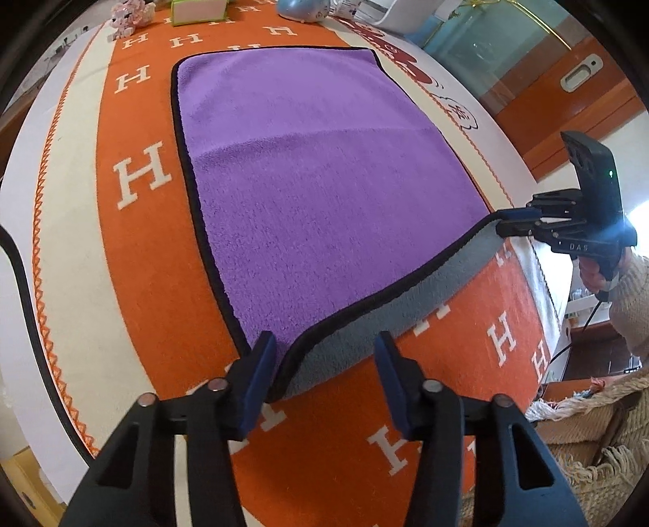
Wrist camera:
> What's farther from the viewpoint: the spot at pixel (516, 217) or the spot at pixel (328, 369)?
spot at pixel (516, 217)
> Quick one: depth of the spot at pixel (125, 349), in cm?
11
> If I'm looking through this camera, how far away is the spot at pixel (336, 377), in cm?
14
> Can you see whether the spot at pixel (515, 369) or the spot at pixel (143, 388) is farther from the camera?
spot at pixel (515, 369)
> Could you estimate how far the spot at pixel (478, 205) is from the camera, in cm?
24
